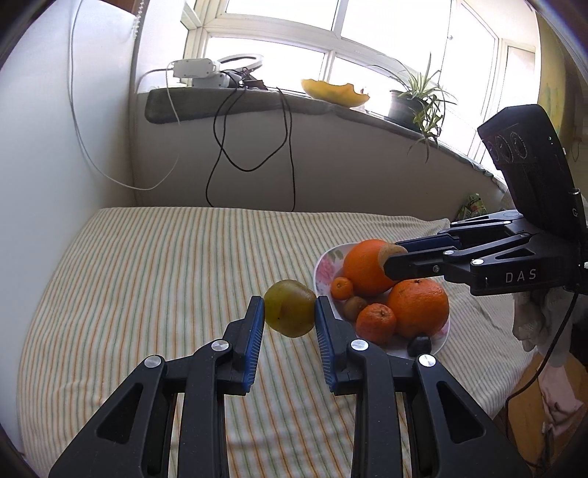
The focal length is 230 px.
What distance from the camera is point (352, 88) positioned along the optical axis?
41.8 centimetres

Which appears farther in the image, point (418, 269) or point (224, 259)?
point (224, 259)

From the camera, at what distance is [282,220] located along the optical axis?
361mm

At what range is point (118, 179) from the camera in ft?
1.206

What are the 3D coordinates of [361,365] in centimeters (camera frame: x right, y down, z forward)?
(2.4, 4.1, 6.7)

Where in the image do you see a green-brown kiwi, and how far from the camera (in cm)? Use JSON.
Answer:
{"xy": [290, 308], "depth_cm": 11.4}

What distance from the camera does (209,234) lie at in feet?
0.985

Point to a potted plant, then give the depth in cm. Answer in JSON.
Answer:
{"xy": [417, 99], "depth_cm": 45.1}

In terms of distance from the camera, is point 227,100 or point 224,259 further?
point 227,100

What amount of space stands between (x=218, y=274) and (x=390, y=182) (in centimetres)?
57.5

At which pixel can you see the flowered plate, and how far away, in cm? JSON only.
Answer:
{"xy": [321, 270], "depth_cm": 24.5}

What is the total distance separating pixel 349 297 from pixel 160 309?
19.4 cm

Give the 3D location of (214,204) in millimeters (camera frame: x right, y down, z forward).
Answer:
(-188, -101, 536)

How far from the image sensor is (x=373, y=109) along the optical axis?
1.136 m

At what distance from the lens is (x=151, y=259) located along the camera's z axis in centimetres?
24.3

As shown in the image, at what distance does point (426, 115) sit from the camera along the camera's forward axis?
17.17 inches

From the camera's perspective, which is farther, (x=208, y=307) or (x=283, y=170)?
(x=283, y=170)

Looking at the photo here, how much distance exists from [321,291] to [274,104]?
40.7cm

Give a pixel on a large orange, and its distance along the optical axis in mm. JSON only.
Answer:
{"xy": [364, 267], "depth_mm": 227}

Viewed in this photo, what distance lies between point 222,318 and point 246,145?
38.9 centimetres

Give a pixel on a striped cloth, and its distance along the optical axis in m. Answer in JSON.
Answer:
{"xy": [165, 265], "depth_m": 0.242}

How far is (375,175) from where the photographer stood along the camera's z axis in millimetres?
591
